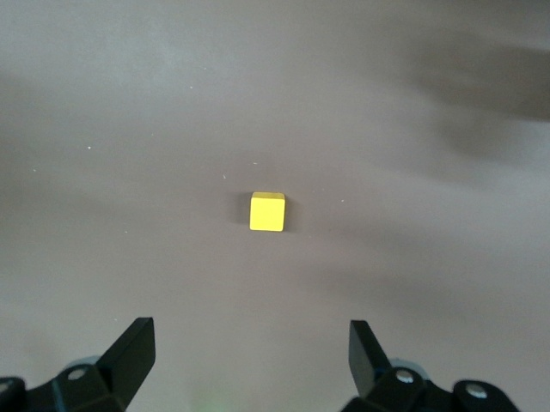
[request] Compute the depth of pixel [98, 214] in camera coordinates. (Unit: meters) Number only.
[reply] 0.548
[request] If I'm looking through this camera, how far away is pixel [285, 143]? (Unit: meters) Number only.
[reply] 0.514
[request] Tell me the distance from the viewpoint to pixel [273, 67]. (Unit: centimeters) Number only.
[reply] 48.8
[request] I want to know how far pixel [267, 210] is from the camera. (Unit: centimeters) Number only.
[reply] 48.7
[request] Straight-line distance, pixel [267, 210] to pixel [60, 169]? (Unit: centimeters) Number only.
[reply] 34.5
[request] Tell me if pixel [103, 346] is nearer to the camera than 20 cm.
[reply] no
